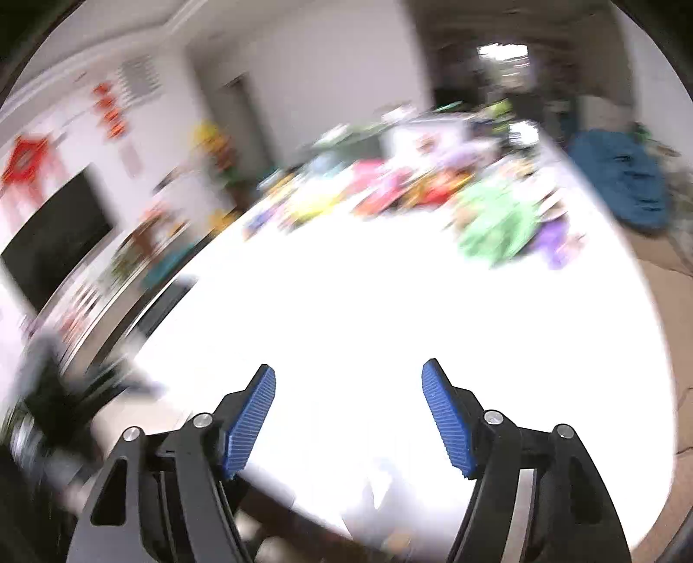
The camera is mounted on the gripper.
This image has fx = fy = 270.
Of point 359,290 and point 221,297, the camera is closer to point 359,290.
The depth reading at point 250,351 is 26.2 centimeters.
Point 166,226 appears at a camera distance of 209.6 centimeters.
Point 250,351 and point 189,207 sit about 280.2 centimeters from each other.
